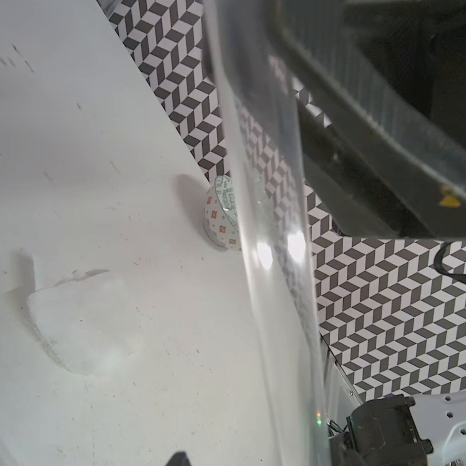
- Quick check: width of the white tissue wad?
A: 8.7 cm
B: 15.4 cm
C: 5.0 cm
- A
